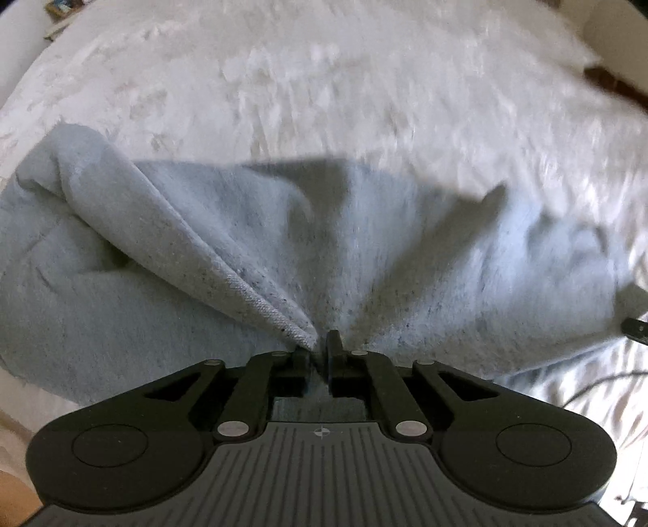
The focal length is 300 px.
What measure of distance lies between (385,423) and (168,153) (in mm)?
293

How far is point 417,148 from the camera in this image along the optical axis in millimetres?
262

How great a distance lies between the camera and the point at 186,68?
30.1cm

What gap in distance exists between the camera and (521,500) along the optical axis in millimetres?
34

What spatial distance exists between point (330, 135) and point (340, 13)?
1.032ft

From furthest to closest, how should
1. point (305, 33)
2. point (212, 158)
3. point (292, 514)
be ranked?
1. point (305, 33)
2. point (212, 158)
3. point (292, 514)

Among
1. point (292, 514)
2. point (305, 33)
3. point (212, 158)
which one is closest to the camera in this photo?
point (292, 514)

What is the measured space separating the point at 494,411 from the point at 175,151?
0.307m

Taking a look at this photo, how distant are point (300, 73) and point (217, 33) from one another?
0.196m

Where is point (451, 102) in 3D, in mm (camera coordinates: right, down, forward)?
(150, -201, 290)

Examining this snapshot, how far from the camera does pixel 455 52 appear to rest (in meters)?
0.336

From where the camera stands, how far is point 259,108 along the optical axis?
274 mm

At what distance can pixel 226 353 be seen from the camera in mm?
177

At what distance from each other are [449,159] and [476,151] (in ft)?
0.130

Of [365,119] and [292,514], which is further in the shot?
[365,119]

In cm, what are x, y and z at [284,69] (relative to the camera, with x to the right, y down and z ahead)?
(-4.5, -24.3, 29.8)

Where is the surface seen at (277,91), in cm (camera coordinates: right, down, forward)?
(-4.9, -19.9, 28.4)

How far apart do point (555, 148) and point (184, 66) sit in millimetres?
503

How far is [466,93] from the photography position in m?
0.299

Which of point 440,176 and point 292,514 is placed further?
point 440,176

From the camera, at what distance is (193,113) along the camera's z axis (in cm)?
27.2

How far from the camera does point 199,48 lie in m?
0.318
